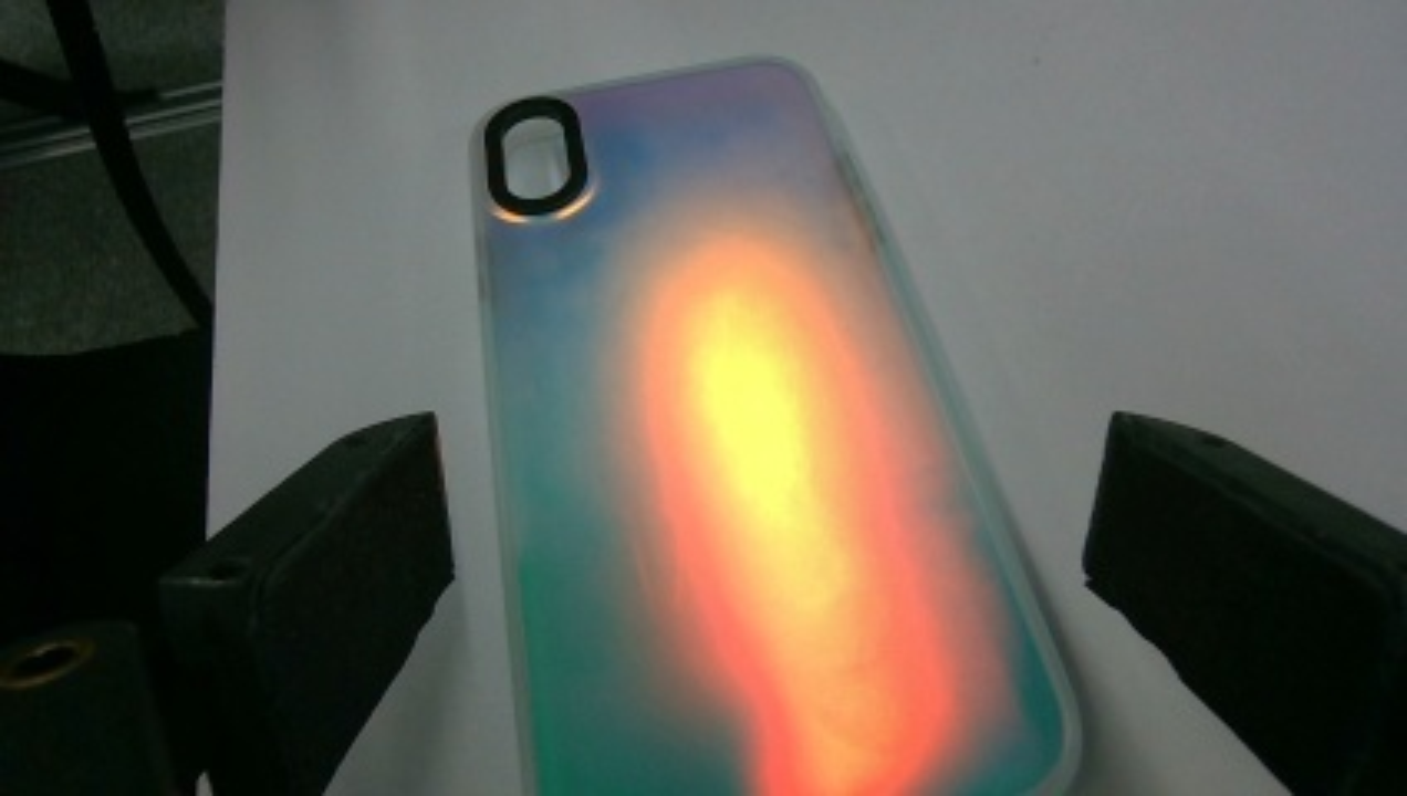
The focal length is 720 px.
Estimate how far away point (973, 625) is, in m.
0.11
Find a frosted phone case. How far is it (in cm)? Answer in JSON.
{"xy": [774, 621], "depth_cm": 11.0}
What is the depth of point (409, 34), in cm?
17.8
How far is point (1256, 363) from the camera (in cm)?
12.9
